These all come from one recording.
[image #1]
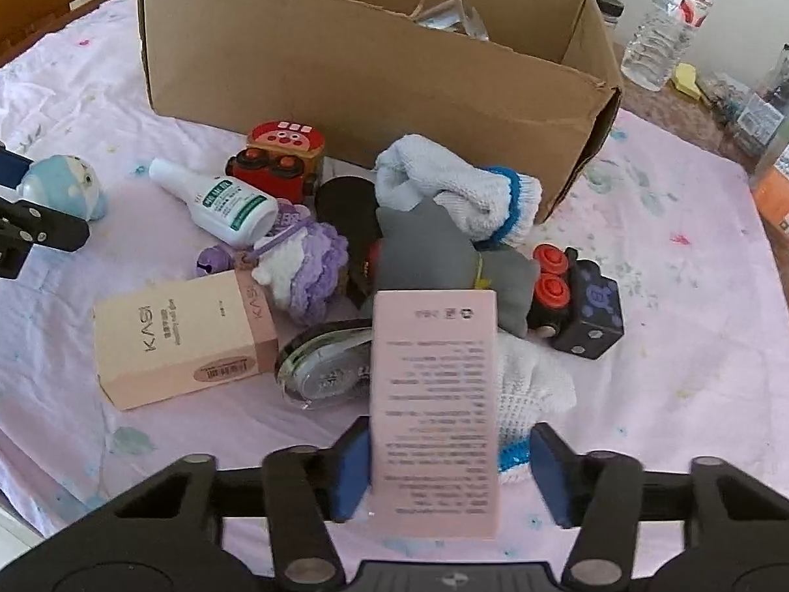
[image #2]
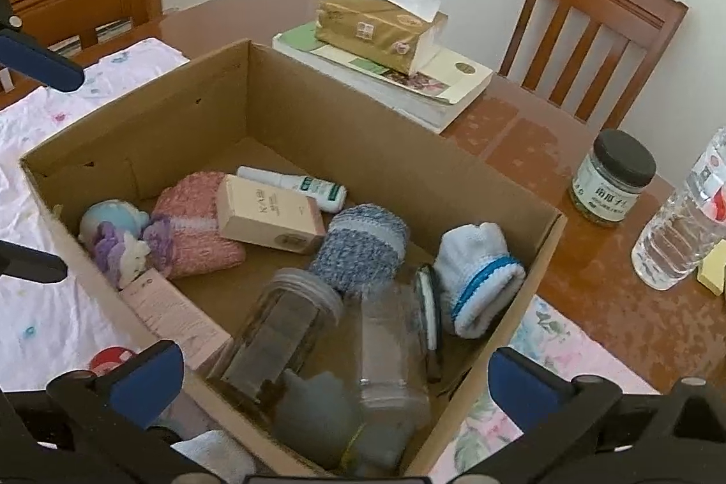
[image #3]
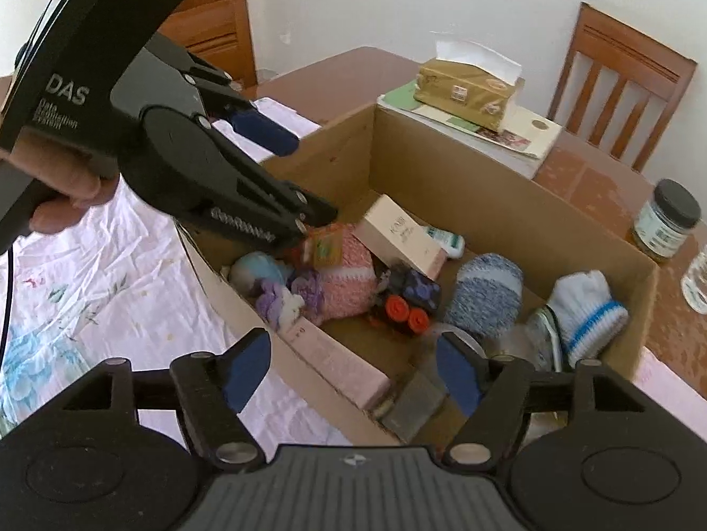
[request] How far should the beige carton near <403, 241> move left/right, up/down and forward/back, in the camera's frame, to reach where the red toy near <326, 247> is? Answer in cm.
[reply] left by 6.2, then down by 0.4, then back by 0.8
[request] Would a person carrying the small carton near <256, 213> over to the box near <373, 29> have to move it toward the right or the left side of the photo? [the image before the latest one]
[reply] right
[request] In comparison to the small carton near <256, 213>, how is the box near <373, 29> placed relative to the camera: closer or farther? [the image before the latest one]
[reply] farther
